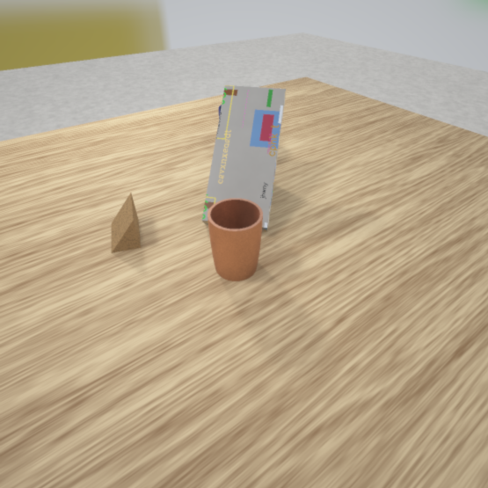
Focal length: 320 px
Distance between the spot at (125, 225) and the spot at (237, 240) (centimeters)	18.7
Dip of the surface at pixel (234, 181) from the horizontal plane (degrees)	37
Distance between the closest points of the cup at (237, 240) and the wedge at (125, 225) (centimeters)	11.4
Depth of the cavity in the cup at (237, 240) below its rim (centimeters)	8.8
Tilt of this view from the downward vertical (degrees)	48
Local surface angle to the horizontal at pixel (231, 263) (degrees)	87
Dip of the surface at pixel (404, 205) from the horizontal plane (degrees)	0
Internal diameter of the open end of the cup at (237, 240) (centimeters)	6.1
